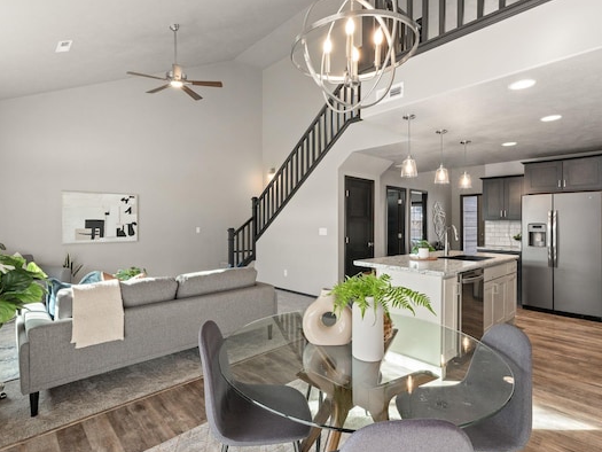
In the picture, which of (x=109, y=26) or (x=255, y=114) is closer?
(x=109, y=26)

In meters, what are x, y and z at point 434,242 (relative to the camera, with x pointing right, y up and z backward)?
(3.22, -0.41, -8.79)

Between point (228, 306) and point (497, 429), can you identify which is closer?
point (497, 429)

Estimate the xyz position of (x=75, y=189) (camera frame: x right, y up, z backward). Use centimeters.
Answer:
(-381, 61, -592)

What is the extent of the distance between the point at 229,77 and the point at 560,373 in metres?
7.83

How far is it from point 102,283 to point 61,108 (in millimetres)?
4548

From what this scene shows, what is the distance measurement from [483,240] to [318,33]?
5.44 metres

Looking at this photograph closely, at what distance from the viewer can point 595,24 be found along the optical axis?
2.31 m

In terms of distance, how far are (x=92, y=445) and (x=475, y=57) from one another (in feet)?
12.4

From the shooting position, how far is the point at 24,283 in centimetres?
210

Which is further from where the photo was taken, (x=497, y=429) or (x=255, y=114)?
(x=255, y=114)

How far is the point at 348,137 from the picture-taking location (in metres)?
5.42

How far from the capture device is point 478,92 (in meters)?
3.00

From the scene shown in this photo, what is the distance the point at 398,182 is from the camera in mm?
7764

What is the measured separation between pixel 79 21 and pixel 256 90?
5.34 m

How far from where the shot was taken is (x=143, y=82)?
21.7 feet

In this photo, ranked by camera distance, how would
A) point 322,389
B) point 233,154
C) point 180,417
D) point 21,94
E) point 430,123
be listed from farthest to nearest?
point 233,154
point 21,94
point 430,123
point 180,417
point 322,389

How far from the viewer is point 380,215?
6.73m

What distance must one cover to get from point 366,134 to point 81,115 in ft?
15.6

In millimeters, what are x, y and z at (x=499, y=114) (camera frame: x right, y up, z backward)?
(1934, 1091, -3578)

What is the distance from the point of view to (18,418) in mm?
2262

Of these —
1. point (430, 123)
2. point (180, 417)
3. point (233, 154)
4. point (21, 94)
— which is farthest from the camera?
point (233, 154)

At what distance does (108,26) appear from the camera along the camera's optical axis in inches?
158
